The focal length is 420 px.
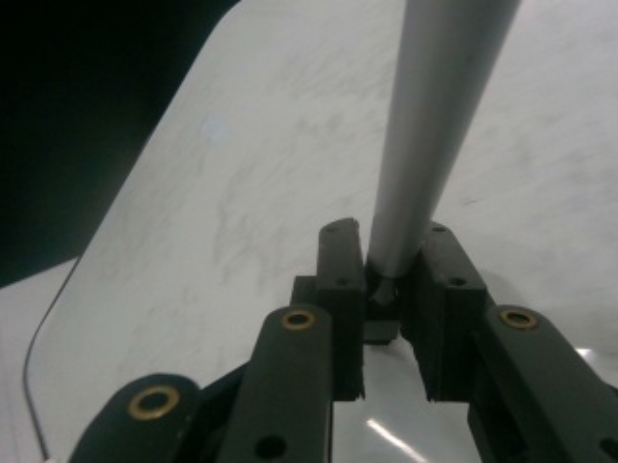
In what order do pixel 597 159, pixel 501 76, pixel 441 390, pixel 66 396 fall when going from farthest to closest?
pixel 66 396
pixel 501 76
pixel 597 159
pixel 441 390

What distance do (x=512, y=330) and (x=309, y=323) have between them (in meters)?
0.03

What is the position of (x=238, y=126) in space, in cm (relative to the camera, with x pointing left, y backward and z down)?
(3.7, -23.1, -5.7)

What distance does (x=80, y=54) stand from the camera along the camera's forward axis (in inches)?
13.66

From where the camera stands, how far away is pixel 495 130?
125mm

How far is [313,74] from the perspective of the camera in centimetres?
20.3

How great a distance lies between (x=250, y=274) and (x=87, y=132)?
0.29 metres

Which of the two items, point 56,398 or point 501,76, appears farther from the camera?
point 56,398

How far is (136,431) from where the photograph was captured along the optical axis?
5.4 cm

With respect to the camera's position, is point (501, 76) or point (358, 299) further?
point (501, 76)

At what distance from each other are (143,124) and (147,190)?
15.0cm

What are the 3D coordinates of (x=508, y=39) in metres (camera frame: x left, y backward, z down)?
(-0.067, -0.135, -0.065)

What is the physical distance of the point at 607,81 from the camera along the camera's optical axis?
0.11 m

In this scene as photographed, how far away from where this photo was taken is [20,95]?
1.150 feet

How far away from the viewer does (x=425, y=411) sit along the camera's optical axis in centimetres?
10.6

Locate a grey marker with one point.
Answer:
(439, 116)

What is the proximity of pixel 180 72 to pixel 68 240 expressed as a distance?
218mm

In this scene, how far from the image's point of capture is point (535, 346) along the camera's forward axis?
6.0cm
